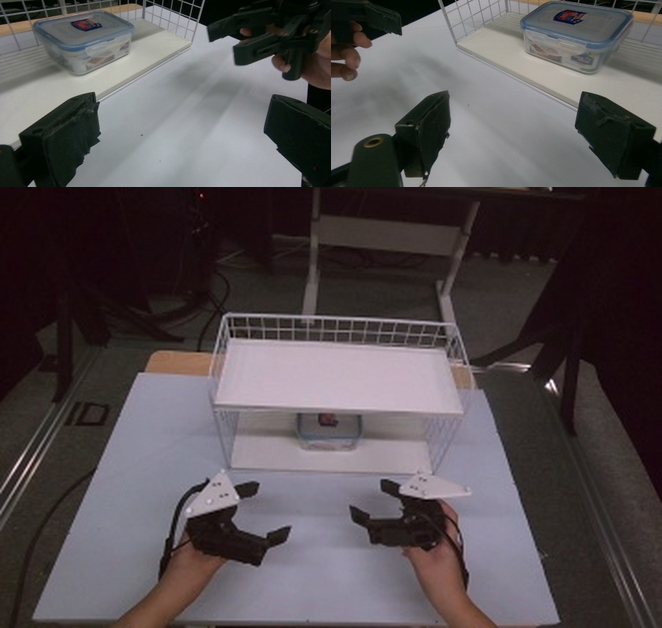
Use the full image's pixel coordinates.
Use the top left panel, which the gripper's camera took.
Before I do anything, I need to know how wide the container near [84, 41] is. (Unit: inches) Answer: 4.8 in.
